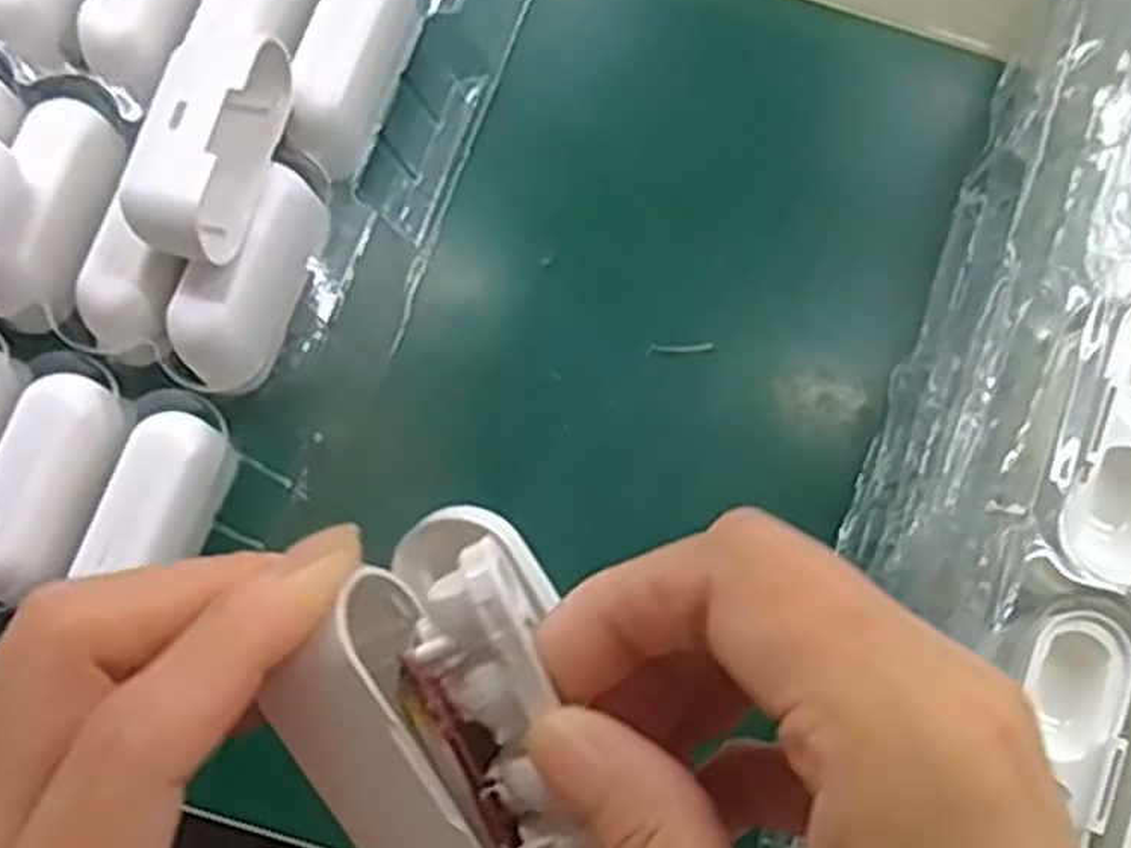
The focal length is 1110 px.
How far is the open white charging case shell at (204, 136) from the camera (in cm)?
29.7
